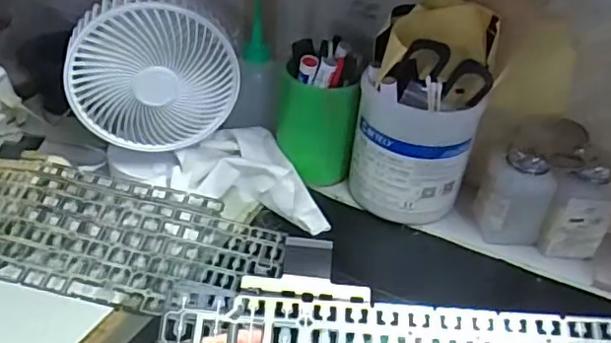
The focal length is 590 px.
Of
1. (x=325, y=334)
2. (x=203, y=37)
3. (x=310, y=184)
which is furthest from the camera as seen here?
(x=310, y=184)

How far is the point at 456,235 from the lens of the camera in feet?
1.920

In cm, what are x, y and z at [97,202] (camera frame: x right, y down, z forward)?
(-19.0, 2.8, 53.4)

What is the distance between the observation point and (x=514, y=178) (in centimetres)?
54.2

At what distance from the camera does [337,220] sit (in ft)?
1.943

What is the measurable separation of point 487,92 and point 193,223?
28.4 cm

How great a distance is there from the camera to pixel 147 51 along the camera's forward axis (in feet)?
1.622

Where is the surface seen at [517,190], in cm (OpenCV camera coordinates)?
(19.8, 1.8, 54.6)

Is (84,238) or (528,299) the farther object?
(528,299)

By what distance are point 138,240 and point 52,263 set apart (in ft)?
0.235

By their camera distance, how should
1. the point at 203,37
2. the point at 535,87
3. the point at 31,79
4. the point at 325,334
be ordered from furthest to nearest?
the point at 31,79 → the point at 535,87 → the point at 203,37 → the point at 325,334

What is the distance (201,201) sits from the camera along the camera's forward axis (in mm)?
543

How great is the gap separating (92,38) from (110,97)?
0.176 ft

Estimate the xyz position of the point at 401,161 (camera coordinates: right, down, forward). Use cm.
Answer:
(8.8, -0.9, 53.5)

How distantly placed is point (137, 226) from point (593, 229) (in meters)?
0.417

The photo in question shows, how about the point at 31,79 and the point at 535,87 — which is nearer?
the point at 535,87

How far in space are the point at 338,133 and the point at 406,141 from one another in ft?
0.290

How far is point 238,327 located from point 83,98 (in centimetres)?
27.9

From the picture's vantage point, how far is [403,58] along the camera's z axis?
0.494m

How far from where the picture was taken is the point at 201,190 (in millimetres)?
562

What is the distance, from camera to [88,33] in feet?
1.549

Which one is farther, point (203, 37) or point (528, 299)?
point (528, 299)

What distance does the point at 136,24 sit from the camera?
47.5 cm
